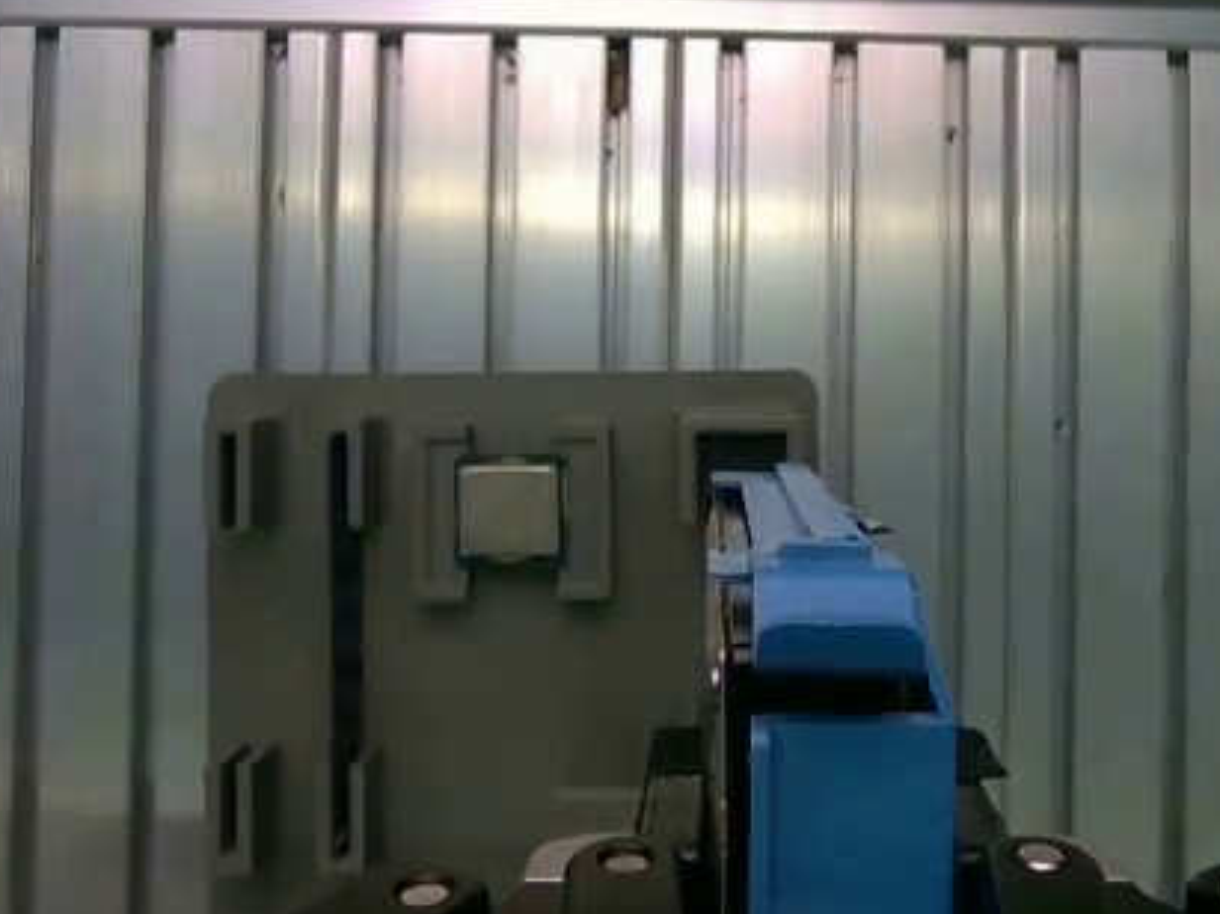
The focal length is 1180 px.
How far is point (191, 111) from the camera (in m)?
0.409
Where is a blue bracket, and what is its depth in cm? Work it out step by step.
Position in the image: (853, 787)
Edges: (753, 735), (951, 716)
Apparent span = √((951 − 753)² + (735 − 716)²) = 199 px
Physical span ≈ 2.1 cm
Distance from the camera = focal length × physical span ÷ apparent span = 1180 × 2.1 ÷ 199 = 12.5 cm
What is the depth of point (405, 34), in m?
0.412
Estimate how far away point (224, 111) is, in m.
0.410
